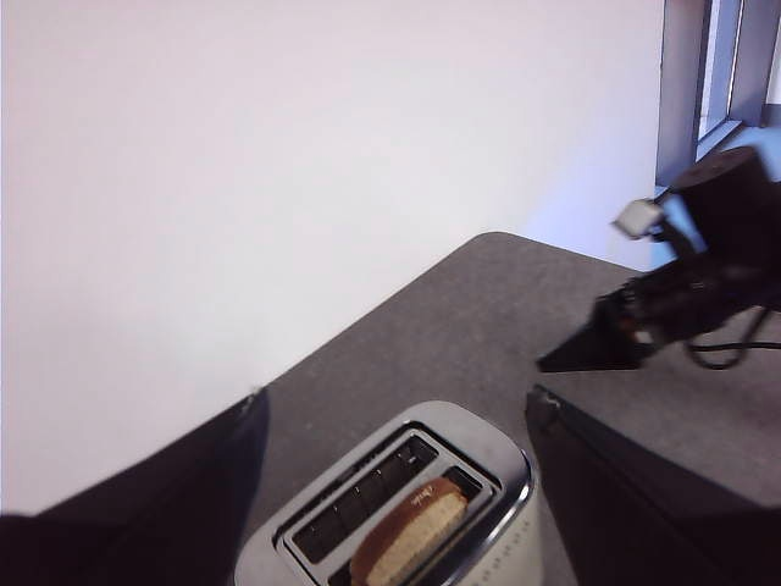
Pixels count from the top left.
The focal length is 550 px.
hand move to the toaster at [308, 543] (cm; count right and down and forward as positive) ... -7.4, 27.7, 23.8
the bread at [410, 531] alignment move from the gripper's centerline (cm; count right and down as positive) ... 0.8, 22.6
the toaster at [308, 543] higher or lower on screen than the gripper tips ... lower
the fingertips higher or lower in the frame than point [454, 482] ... higher
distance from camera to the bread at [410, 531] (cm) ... 39.7
